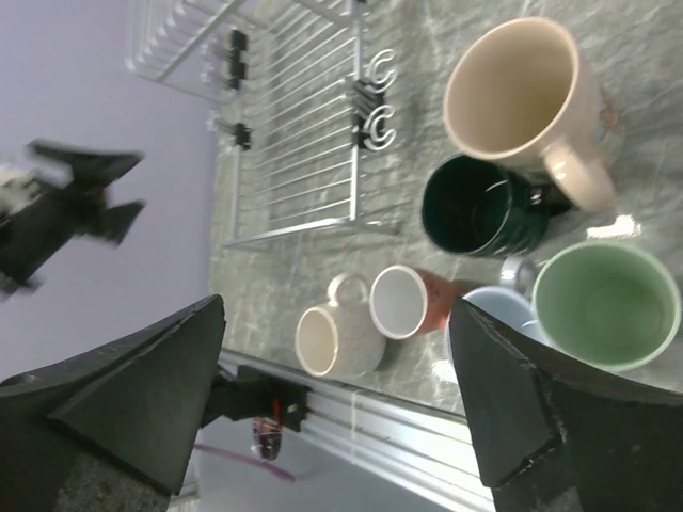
If the gripper's fingertips can go 200 mm, is the cream mug seen at x=337, y=346 close enough to reach in a straight line?
No

Determine whether the gripper lies to the right or left of the tan mug seen at x=527, y=107 in image coordinates.
Left

Imagine sliding the tan mug seen at x=527, y=107 to where the dark green mug seen at x=482, y=210 is: how far left/right, up/down and forward/back does it go, by the camera's axes? Measure in millimetres.
7 mm to the left; 72 mm down; 91 mm forward

